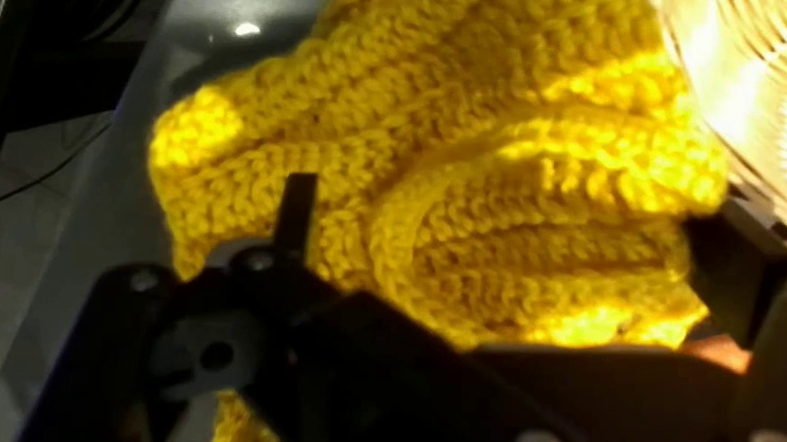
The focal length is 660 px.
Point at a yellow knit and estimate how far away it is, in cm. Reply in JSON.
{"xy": [477, 103], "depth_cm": 16.2}
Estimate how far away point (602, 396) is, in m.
0.087
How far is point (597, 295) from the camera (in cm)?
14.7
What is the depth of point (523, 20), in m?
0.155
